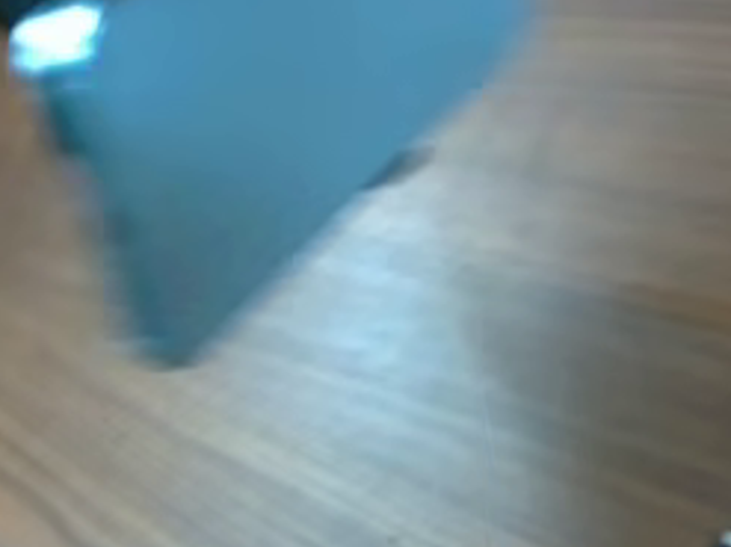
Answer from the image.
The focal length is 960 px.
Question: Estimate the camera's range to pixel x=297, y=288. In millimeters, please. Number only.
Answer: 566

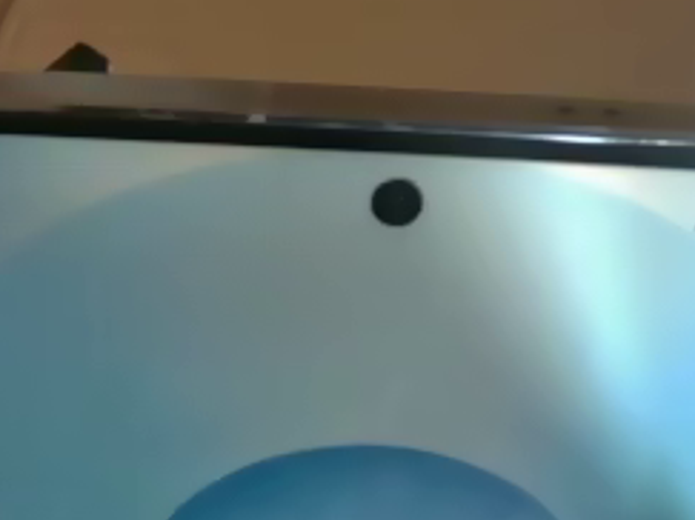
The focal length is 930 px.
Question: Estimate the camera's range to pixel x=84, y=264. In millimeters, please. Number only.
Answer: 68

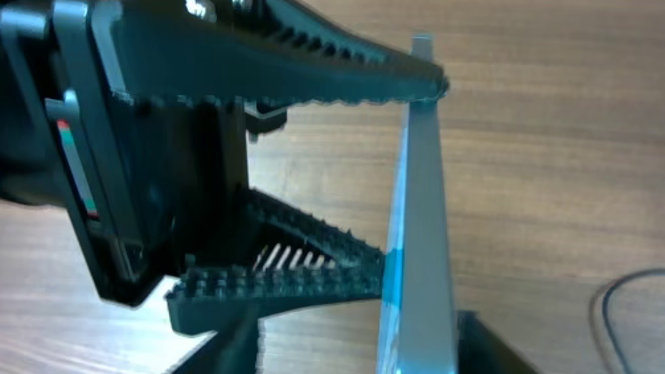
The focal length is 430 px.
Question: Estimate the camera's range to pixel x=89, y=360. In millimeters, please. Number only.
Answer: 440

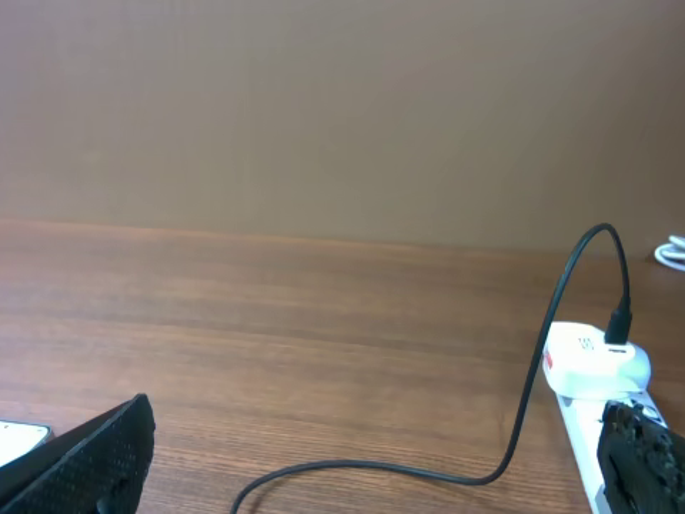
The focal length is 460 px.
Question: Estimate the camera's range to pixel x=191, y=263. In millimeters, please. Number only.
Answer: 591

